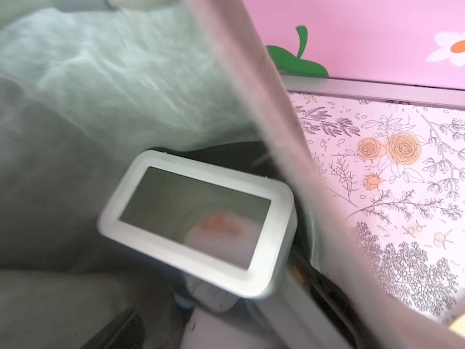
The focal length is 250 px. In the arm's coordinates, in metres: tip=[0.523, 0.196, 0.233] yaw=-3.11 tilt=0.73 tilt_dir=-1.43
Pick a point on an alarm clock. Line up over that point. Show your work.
Alarm clock: at (197, 221)
Spot straight below the gripper: (277, 290)
Gap right in the image ≈ -0.051 m
Gap up in the image ≈ 0.044 m
Image right, in the arm's axes = (cos(yaw), sin(yaw)) = (cos(-3.11), sin(-3.11)) = (-1.000, -0.032)
Image up, in the arm's axes = (-sin(yaw), cos(yaw)) = (0.032, -1.000)
Move = gap right × image right + gap up × image up = -0.051 × (-1.000, -0.032) + 0.044 × (0.032, -1.000) = (0.052, -0.042) m
Goal = tip + move = (0.523, 0.196) + (0.052, -0.042) = (0.575, 0.154) m
Distance to move = √(0.052² + (-0.042)²) = 0.067 m
Lined up to begin with (within 0.02 m)? 0.067 ≥ 0.02, so no
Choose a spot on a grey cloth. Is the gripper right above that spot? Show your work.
Grey cloth: at (28, 117)
Spot straight below the gripper: (277, 290)
Gap right in the image ≈ -0.124 m
Gap up in the image ≈ 0.088 m
Image right, in the arm's axes = (cos(yaw), sin(yaw)) = (cos(-3.11), sin(-3.11)) = (-1.000, -0.032)
Image up, in the arm's axes = (-sin(yaw), cos(yaw)) = (0.032, -1.000)
Move = gap right × image right + gap up × image up = -0.124 × (-1.000, -0.032) + 0.088 × (0.032, -1.000) = (0.127, -0.084) m
Goal = tip + move = (0.523, 0.196) + (0.127, -0.084) = (0.650, 0.112) m
Distance to move = √(0.127² + (-0.084)²) = 0.152 m
Lined up (within 0.02 m)? 0.152 ≥ 0.02, so no
